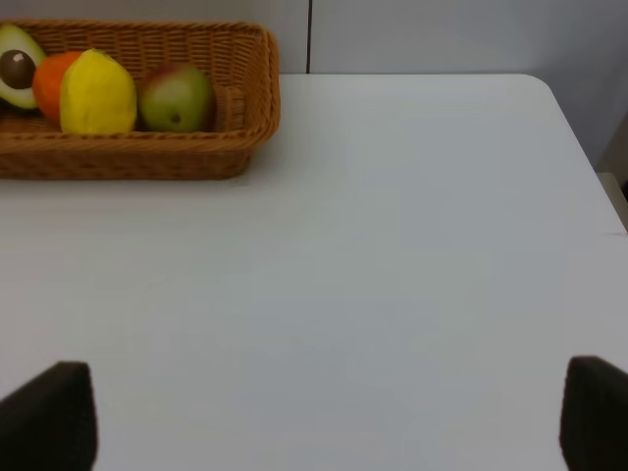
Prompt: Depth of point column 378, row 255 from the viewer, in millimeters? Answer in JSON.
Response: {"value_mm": 497}

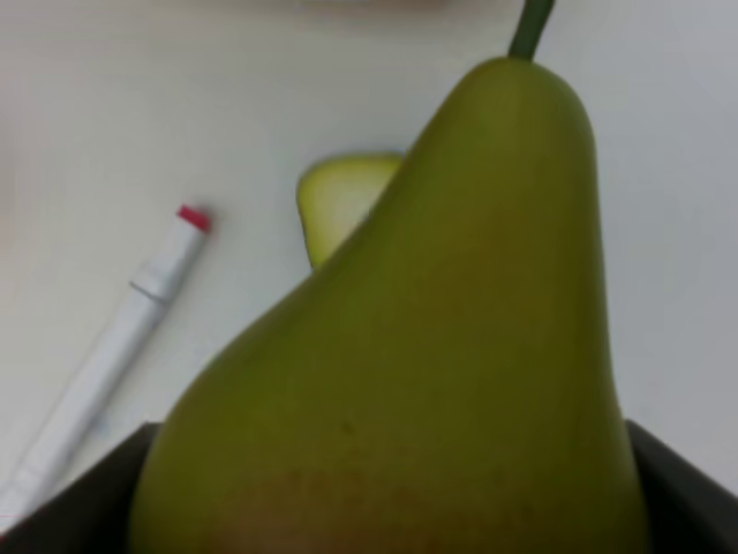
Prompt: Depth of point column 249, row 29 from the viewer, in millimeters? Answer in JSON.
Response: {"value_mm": 290}

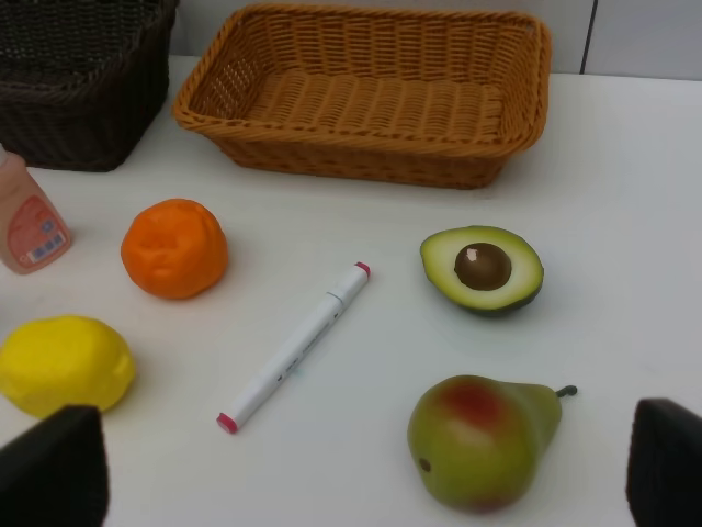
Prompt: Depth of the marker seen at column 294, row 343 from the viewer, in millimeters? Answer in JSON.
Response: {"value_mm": 436}

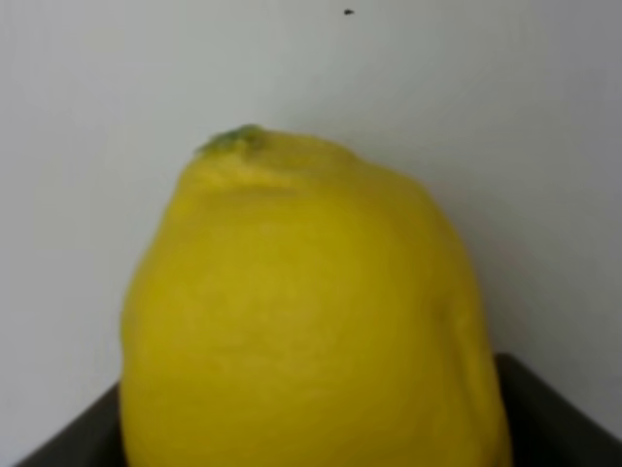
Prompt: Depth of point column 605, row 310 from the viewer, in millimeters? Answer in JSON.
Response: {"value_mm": 132}

